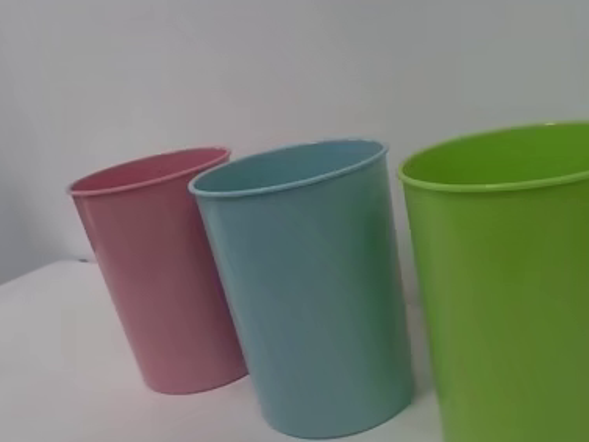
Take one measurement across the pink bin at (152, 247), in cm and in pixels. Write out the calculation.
Actual size ≈ 26.4 cm
Opposite edges: (148, 158), (166, 392)
Size in the image = sqrt((166 - 148)^2 + (392 - 158)^2) = 235 px
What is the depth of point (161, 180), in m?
0.550
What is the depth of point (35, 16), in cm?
90.2
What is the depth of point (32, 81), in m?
0.982
